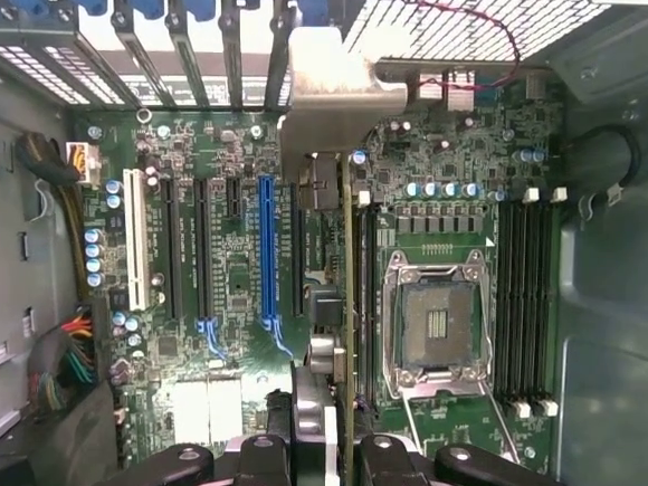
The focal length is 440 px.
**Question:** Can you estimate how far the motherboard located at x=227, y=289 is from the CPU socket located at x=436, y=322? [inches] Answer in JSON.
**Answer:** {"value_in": 5.7}

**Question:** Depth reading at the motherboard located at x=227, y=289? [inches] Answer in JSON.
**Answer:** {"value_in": 11.3}

